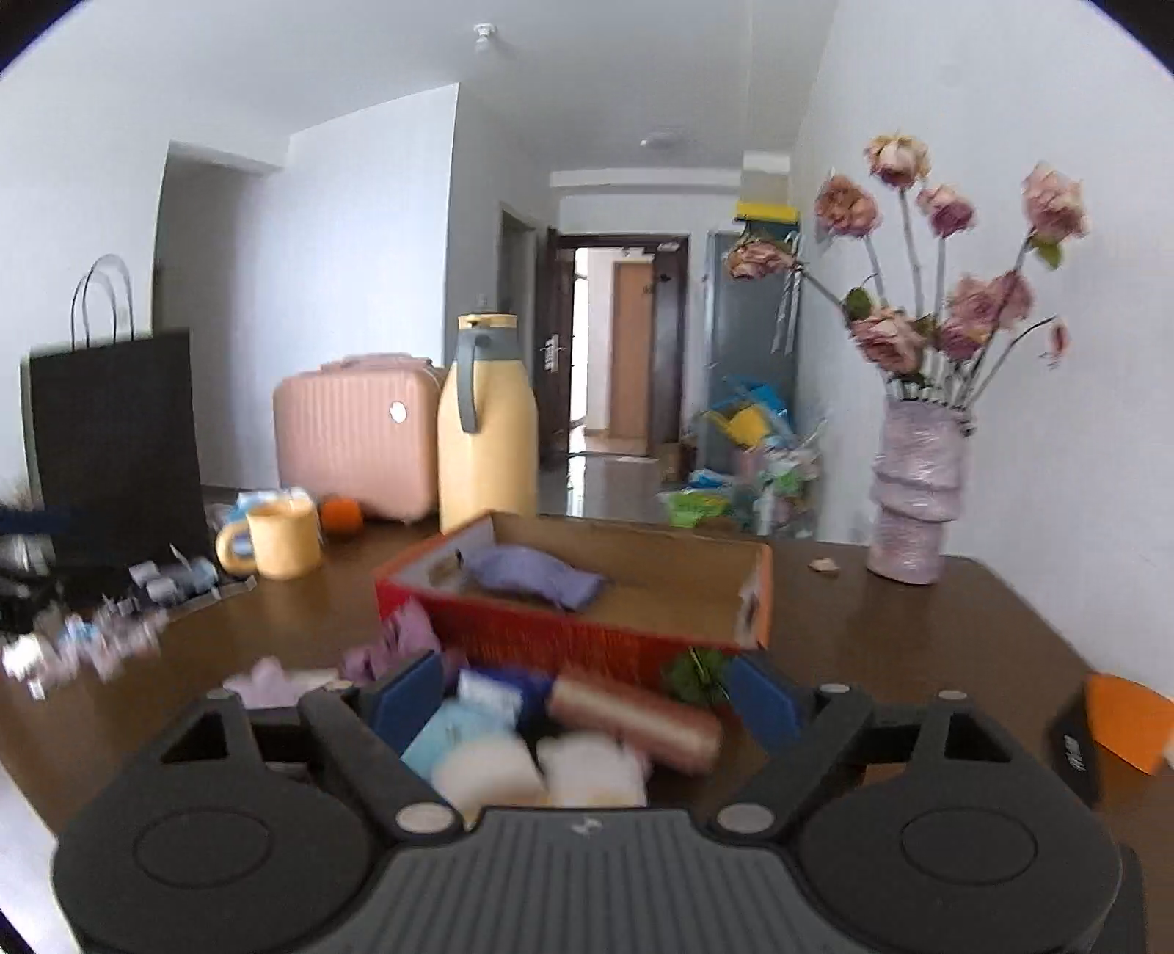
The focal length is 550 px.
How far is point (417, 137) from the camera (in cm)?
251.7
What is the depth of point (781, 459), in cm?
216.5
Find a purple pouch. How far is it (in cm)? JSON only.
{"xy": [507, 568], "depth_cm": 57.2}
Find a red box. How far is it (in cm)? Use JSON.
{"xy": [679, 591], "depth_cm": 60.7}
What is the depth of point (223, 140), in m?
2.135
